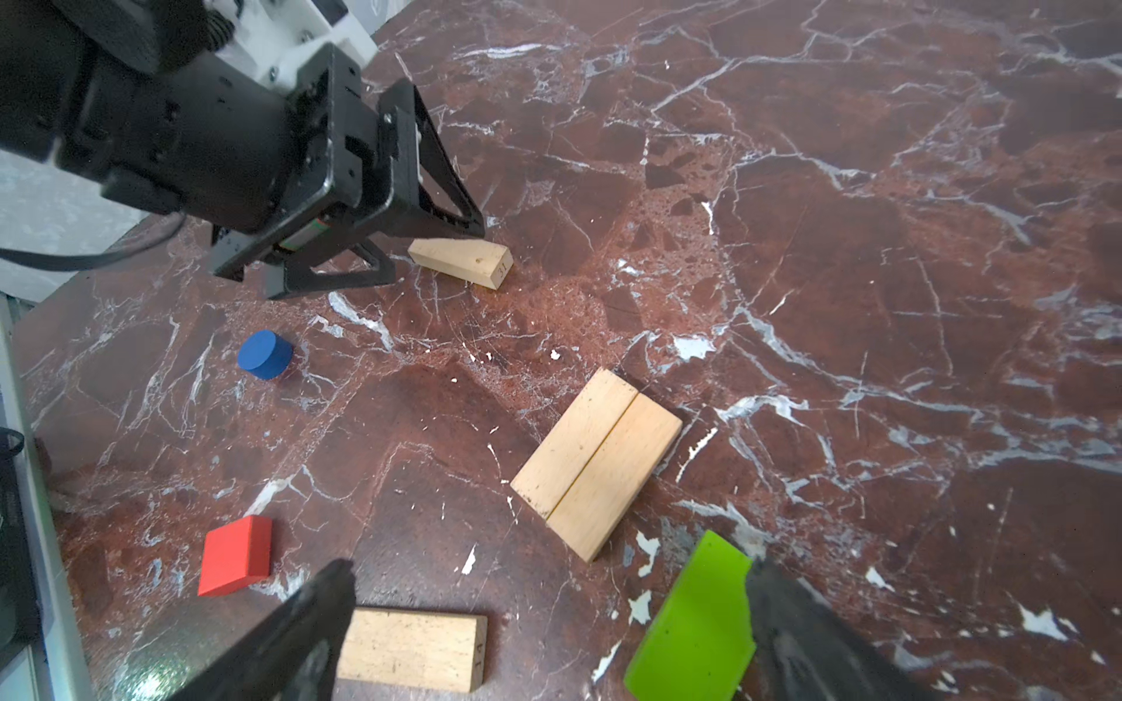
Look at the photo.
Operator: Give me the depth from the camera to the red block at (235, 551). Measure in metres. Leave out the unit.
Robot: 0.212
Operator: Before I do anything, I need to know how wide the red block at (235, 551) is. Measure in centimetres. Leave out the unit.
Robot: 3.4
